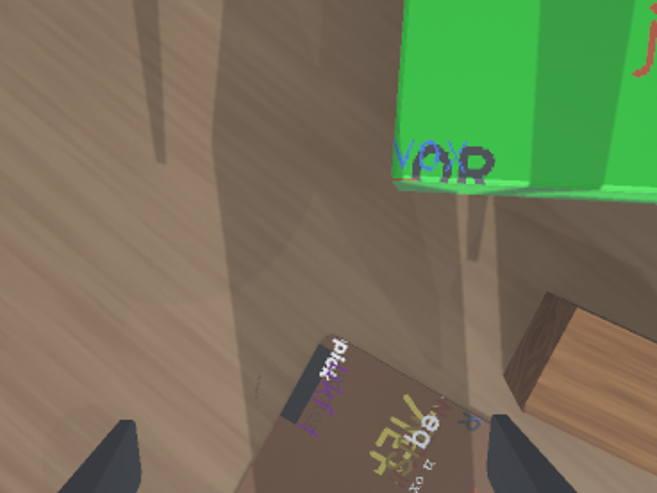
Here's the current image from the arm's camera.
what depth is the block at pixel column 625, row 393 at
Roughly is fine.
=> I'd say 10 cm.
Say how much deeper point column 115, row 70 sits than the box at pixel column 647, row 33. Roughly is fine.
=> Roughly 5 cm farther from the camera.
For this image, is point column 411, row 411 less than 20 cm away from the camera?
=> Yes
